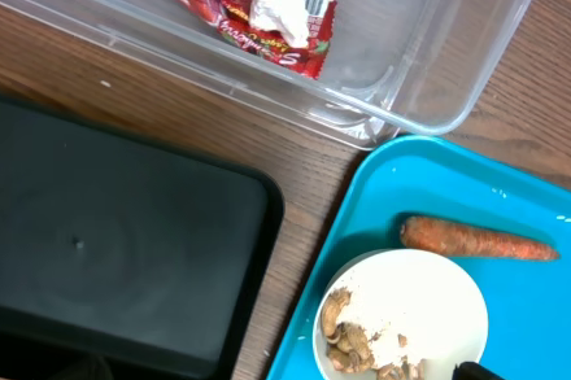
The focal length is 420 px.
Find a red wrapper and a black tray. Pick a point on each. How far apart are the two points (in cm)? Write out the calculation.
Red wrapper: pixel (305, 55), depth ≈ 25.7 cm
Black tray: pixel (5, 273), depth ≈ 31.0 cm
Gap across the image ≈ 25.9 cm
Depth gap = 31.0 - 25.7 = 5.3 cm
Straight-line distance = √(gap across the image² + depth gap²) = √(25.9² + 5.3²) = 26.4 cm
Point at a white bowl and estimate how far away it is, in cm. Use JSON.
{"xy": [401, 274], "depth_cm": 30.2}
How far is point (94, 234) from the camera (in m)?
0.307
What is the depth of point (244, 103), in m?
0.295
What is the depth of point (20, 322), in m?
0.318
